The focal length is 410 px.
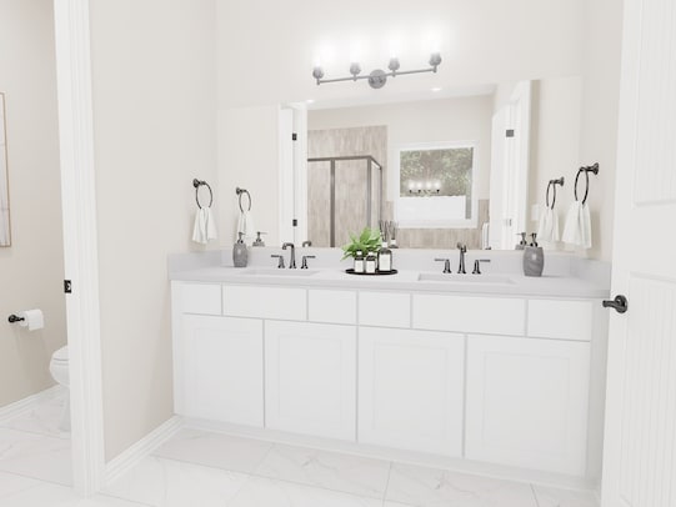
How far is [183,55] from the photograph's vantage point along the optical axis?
2207mm

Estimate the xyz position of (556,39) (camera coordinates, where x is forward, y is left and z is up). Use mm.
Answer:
(2099, -1099, 1080)

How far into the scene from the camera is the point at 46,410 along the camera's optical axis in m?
2.35

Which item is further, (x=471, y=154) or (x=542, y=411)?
(x=471, y=154)

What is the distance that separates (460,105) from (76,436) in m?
2.43

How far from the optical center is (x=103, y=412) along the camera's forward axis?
1676 millimetres

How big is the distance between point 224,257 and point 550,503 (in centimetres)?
210

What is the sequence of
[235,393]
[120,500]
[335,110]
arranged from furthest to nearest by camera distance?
[335,110] → [235,393] → [120,500]

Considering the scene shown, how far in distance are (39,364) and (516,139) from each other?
309 cm

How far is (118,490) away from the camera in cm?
165

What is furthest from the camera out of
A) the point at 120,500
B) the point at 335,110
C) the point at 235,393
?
the point at 335,110

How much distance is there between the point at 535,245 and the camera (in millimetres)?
2152

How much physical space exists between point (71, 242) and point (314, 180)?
54.1 inches

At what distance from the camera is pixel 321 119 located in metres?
2.45

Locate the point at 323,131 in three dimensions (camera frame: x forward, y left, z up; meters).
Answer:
(2.47, 0.09, 0.74)

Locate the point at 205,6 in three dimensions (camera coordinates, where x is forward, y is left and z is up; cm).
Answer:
(241, 80, 148)

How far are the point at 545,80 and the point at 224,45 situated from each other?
187 cm

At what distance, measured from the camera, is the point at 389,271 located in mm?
2206

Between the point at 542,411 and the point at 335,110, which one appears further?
the point at 335,110

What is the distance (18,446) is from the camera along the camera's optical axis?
1947 mm

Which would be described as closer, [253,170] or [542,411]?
[542,411]

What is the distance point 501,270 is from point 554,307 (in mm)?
602

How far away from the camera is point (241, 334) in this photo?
2.02m
